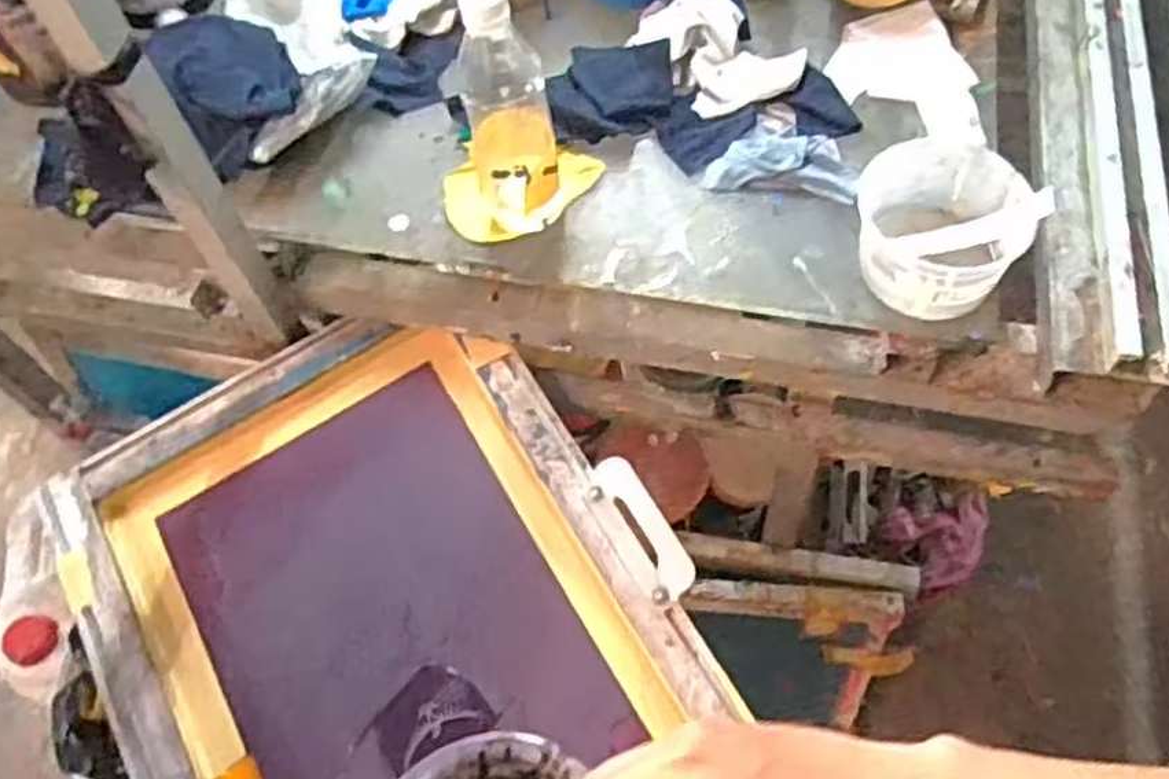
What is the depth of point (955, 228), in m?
0.674
